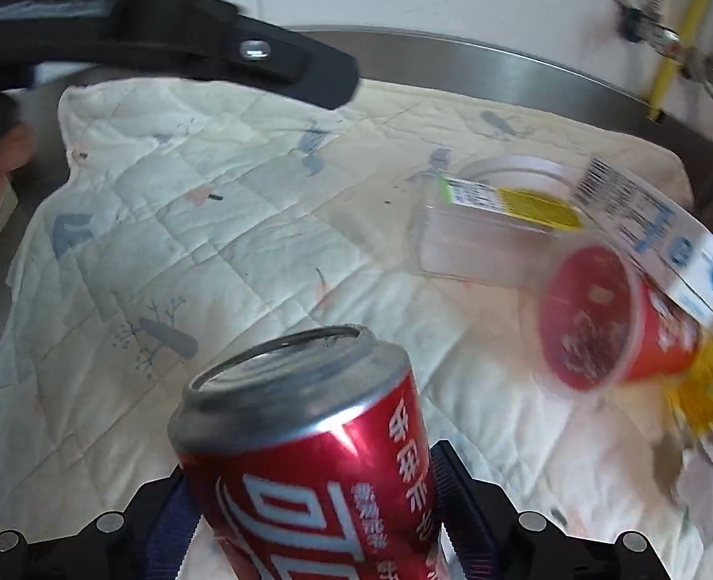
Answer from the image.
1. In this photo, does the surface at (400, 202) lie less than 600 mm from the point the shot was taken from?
Yes
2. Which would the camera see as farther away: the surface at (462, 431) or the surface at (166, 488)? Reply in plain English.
the surface at (462, 431)
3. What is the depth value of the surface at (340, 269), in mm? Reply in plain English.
245 mm from the camera.
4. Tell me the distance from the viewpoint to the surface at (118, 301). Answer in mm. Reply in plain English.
I'd say 216 mm.
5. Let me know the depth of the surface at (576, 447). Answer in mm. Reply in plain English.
Close to 176 mm.
